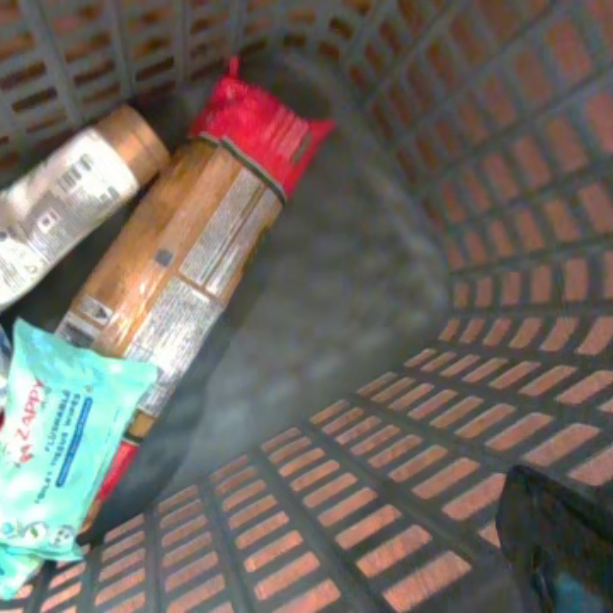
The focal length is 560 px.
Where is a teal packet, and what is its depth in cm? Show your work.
Location: (38, 470)
Endpoints: (18, 548), (86, 350)
Apparent size = √((86 - 18)² + (548 - 350)²) = 209 px
Physical size ≈ 11.0 cm
Distance from the camera = focal length · physical size / apparent size = 560 · 11.0 / 209 = 29.5 cm
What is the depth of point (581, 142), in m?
0.246
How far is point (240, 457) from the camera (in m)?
0.356
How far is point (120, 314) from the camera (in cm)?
32.6
